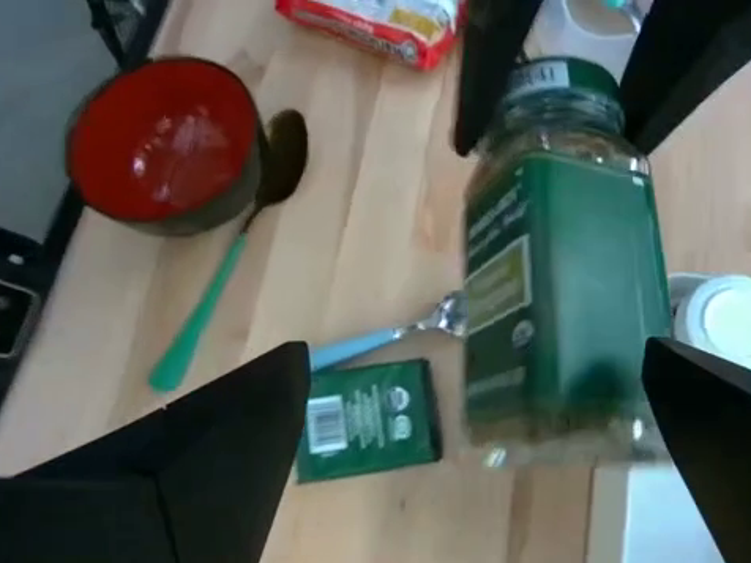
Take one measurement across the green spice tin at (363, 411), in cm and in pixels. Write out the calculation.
True size ≈ 5.8 cm
Opposite edges: (358, 365), (371, 472)
Size in the image = √((371 - 358)² + (472 - 365)²) = 108 px
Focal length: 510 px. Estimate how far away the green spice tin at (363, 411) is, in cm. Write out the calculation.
Distance = focal length · true size / size in the image = 510 · 5.8 / 108 = 27.4 cm
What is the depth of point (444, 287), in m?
0.334
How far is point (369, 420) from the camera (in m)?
0.282
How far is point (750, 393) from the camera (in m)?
0.082
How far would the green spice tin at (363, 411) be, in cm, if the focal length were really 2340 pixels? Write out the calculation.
Distance = focal length · true size / size in the image = 2340 · 5.8 / 108 = 125.7 cm
